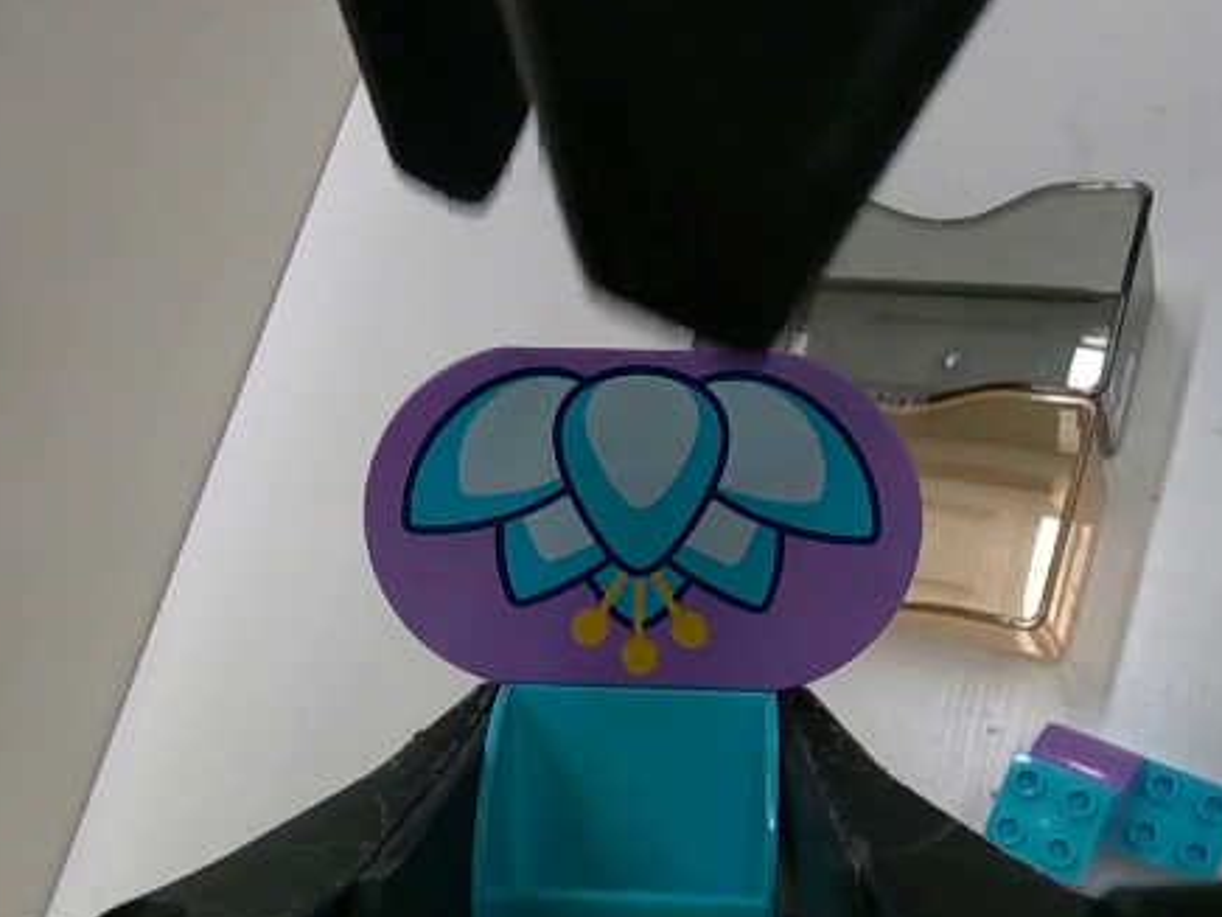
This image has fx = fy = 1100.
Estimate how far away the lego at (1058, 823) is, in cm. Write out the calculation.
Real size ≈ 3.1 cm
Opposite edges: (998, 801), (1101, 839)
Size in the image = √((1101 - 998)² + (839 - 801)²) = 110 px
Distance = focal length · real size / size in the image = 1100 · 3.1 / 110 = 31.0 cm
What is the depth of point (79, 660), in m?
0.597
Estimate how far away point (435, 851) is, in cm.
10.0
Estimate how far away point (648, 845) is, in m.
0.119
